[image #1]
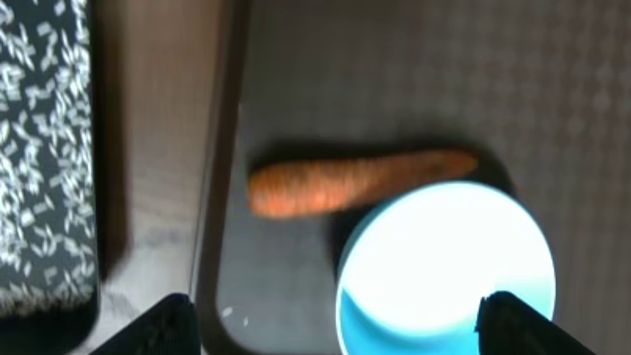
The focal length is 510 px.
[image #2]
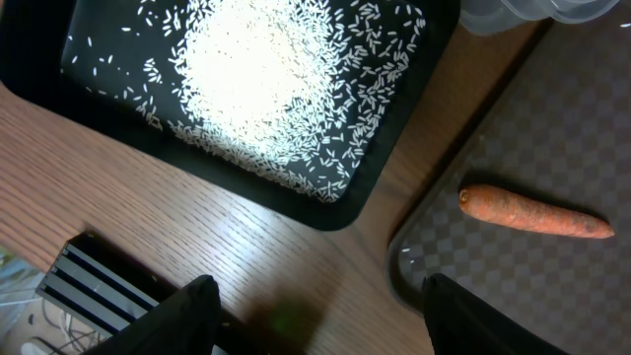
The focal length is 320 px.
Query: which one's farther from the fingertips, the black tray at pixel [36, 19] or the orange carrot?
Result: The black tray.
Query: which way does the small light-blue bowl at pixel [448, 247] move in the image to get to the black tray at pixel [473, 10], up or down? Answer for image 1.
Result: Up.
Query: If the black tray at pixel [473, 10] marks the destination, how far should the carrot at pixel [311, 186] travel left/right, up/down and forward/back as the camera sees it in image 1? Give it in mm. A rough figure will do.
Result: 94 mm to the right / 100 mm up / 44 mm forward.
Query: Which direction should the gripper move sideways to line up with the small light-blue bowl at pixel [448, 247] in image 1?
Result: Right.
